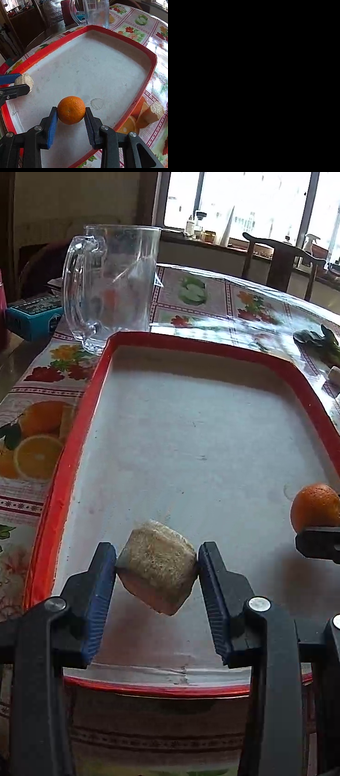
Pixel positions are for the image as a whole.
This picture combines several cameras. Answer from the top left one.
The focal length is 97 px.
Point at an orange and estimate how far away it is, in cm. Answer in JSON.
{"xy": [71, 109], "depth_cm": 10.4}
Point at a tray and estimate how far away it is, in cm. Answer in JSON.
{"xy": [152, 64], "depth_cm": 14.6}
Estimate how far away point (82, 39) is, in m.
0.245
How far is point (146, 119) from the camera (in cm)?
10.5
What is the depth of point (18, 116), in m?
0.153
